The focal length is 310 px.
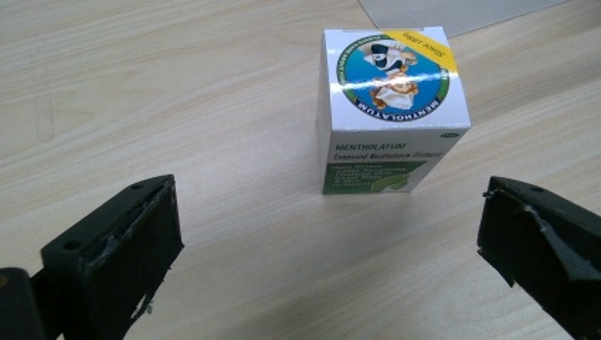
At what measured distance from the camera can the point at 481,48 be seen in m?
0.19

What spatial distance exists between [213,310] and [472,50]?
210 mm

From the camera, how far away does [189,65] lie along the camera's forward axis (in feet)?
0.64

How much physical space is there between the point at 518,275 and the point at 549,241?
1.5 cm

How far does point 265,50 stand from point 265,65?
1.3 cm

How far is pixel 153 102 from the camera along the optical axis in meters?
0.18

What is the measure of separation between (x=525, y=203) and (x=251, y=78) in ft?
0.51

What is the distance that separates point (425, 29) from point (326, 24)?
0.10 metres

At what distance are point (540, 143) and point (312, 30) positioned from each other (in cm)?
15.0

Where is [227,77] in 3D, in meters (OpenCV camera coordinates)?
(-0.045, -0.058, 0.190)

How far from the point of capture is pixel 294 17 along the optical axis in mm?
209

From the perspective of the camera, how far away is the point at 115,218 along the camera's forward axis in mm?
66

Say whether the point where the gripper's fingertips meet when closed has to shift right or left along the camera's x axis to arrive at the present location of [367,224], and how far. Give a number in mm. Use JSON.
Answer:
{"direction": "right", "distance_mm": 23}

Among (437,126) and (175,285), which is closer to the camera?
(437,126)

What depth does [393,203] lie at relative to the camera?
15.5 centimetres

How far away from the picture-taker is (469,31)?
0.20 metres

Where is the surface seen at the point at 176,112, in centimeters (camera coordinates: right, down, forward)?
(-7.3, -3.4, 18.1)

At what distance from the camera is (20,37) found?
0.21 m

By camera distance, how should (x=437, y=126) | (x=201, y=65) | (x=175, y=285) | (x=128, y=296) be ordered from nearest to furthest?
(x=128, y=296), (x=437, y=126), (x=175, y=285), (x=201, y=65)

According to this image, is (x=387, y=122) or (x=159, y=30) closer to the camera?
(x=387, y=122)

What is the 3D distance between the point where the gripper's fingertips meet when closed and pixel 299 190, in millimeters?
47

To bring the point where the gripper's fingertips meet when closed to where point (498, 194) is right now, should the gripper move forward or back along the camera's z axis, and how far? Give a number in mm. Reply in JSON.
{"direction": "back", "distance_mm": 32}

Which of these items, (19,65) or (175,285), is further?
(19,65)

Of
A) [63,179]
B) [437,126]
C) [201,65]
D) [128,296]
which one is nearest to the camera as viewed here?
[128,296]

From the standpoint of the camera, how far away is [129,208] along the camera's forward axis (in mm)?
70

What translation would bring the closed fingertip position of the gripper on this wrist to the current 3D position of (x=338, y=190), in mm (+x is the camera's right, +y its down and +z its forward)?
(9, 3, 38)

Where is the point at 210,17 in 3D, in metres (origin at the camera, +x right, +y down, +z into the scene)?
(-0.062, -0.105, 0.211)
